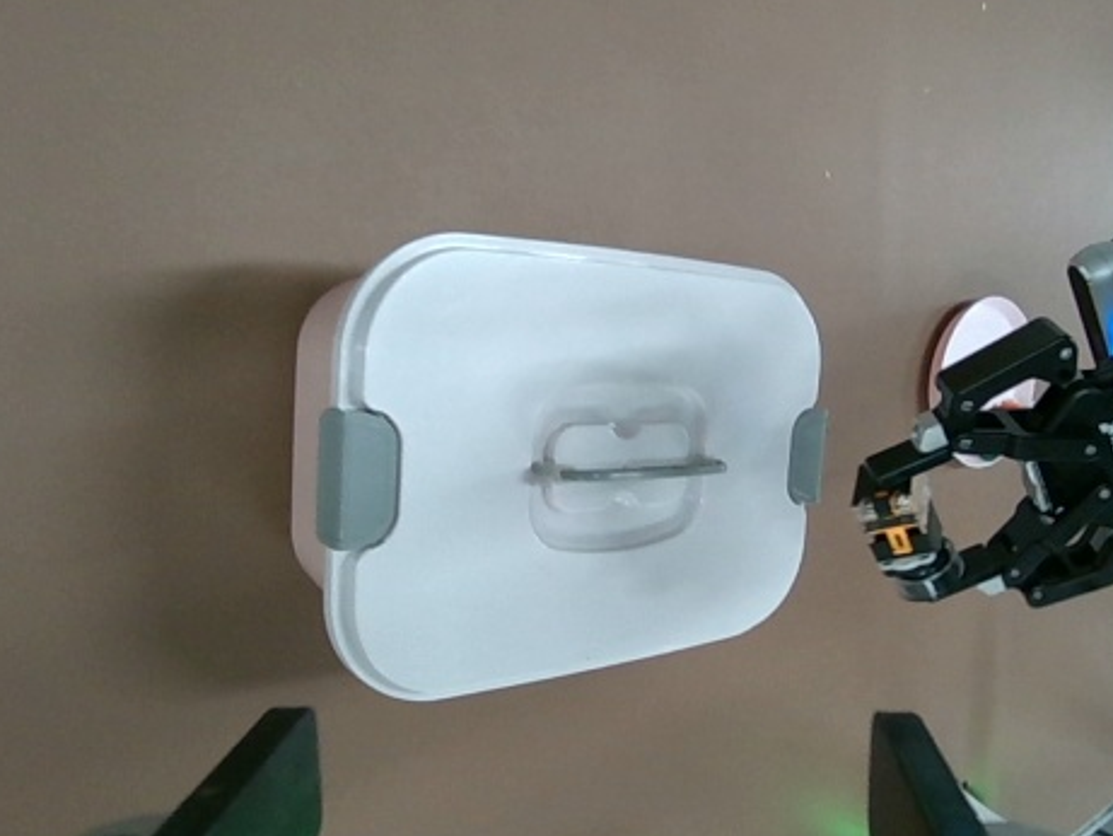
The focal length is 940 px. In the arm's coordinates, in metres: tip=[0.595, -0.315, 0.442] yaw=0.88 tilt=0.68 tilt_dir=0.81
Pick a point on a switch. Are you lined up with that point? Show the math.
Switch: at (906, 535)
Spot straight below the gripper: (126, 449)
Gap right in the picture ~ 0.307 m
Gap up in the picture ~ -0.046 m
Picture right, in the arm's axes = (cos(yaw), sin(yaw)) = (cos(0.88), sin(0.88)) = (0.637, 0.771)
Picture up, in the arm's axes = (-sin(yaw), cos(yaw)) = (-0.771, 0.637)
Move = gap right * picture right + gap up * picture up = 0.307 * (0.637, 0.771) + (-0.046) * (-0.771, 0.637) = (0.231, 0.207) m
New position = tip + move = (0.595, -0.315) + (0.231, 0.207) = (0.826, -0.108) m
Length of the move = sqrt(0.231**2 + 0.207**2) = 0.310 m
Lined up (within 0.02 m)? 0.310 >= 0.02, so no
